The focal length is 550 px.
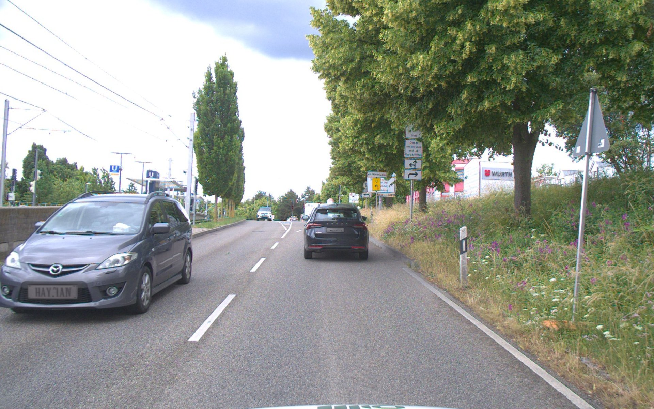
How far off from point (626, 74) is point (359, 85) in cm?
612

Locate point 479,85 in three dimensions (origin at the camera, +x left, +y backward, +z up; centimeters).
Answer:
(-297, -1112, 223)

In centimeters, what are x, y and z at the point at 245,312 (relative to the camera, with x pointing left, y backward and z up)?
(121, -765, -147)

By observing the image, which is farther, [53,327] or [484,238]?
[484,238]

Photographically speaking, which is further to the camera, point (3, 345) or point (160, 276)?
point (160, 276)

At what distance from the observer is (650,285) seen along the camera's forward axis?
543cm

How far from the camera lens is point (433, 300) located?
8.68m

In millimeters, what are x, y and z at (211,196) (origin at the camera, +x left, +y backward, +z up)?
(9439, -42843, 321)

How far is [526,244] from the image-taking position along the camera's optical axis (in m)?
11.2

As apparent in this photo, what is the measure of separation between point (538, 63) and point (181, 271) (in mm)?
7619

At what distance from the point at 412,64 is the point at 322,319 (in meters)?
5.97

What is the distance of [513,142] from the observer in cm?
1382

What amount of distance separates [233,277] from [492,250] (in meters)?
5.16

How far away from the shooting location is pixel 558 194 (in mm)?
16441

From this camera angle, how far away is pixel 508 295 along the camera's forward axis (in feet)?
28.3

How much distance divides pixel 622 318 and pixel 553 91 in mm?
5715

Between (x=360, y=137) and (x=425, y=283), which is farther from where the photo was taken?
(x=360, y=137)

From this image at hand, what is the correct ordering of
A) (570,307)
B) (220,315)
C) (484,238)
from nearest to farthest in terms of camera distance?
(570,307) < (220,315) < (484,238)

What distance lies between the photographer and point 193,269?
1077 cm

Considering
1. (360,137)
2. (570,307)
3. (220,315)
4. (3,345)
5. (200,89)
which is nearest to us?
(3,345)

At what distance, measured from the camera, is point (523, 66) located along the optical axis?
33.3 feet

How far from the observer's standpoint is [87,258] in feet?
24.8

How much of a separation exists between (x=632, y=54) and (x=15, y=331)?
1057 centimetres
